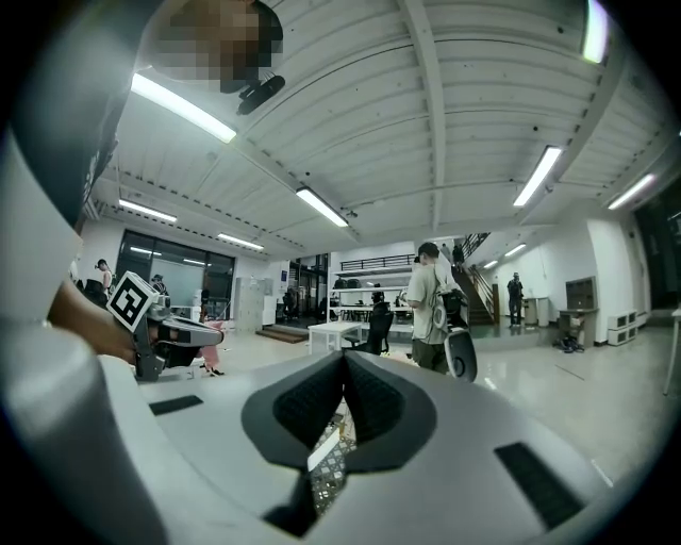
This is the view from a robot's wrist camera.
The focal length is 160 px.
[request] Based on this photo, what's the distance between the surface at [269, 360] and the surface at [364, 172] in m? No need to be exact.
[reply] Straight line: 3.5m.
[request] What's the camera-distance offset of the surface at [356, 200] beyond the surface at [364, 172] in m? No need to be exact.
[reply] That's about 0.7m.
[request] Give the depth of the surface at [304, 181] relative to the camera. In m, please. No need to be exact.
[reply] Roughly 2.2m.
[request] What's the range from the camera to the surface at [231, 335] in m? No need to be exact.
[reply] Looks like 4.0m.
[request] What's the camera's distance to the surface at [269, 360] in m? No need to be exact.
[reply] The surface at [269, 360] sits about 2.6m away.
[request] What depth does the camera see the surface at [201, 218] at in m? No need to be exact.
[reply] 2.9m from the camera.
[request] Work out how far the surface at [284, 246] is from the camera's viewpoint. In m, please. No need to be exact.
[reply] Around 4.4m.
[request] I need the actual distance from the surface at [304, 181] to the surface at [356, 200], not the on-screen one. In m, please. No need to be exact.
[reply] I'd say 1.0m.
